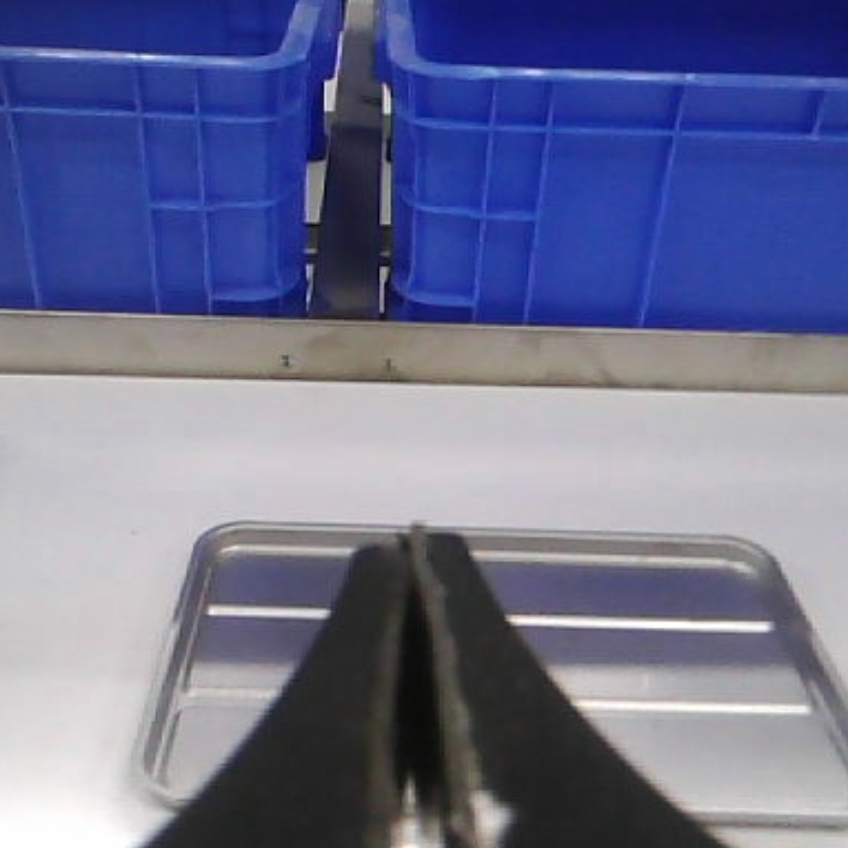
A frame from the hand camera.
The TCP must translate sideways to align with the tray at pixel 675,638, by 103 millimeters right.
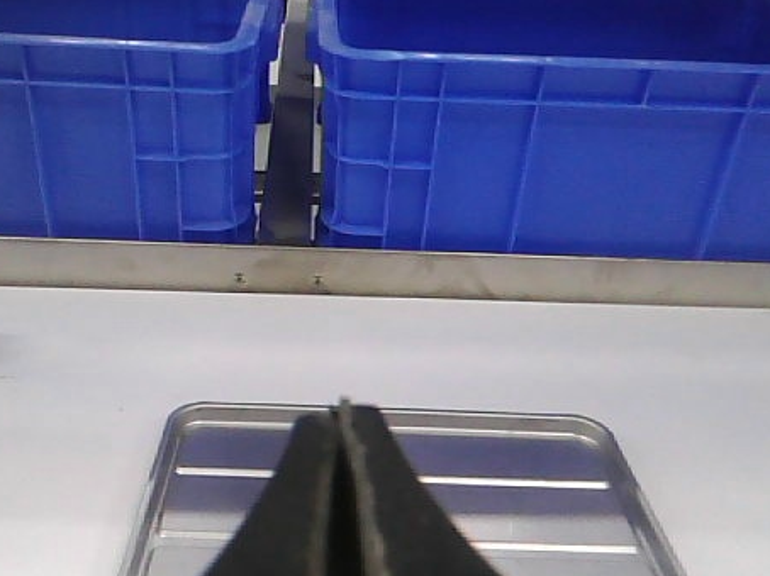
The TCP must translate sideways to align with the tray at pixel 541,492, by 103 millimeters right.
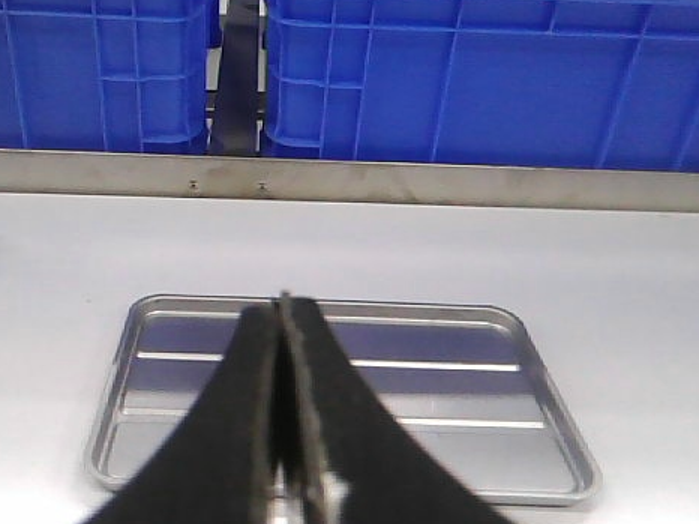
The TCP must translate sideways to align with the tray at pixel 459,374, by 103 millimeters right.
